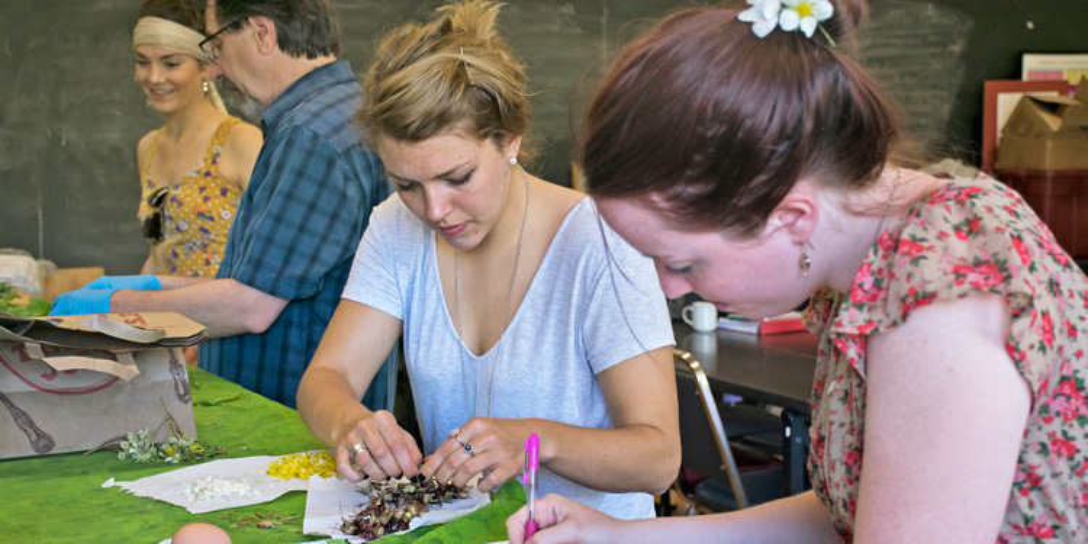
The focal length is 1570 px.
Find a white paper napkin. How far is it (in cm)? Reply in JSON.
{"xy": [215, 470], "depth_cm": 222.6}
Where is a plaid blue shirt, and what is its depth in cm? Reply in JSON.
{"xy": [298, 229], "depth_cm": 270.4}
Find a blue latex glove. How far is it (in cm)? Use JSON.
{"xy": [126, 283], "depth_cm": 299.2}
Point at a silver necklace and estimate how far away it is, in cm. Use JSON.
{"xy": [507, 314], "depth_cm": 234.2}
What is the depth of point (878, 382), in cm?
164.0
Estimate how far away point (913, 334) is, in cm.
161.4
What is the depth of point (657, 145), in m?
1.665
